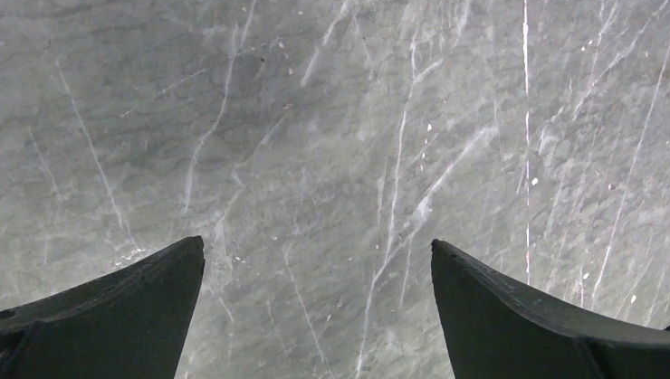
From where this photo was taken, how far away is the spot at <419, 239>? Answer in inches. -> 12.0 in
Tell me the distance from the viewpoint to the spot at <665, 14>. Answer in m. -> 0.381 m
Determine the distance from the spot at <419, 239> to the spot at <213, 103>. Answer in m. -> 0.180 m
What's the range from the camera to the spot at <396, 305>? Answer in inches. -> 12.1 in
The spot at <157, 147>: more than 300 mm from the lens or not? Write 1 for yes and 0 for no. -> 0
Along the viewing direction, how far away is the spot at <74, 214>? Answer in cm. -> 20.4 cm
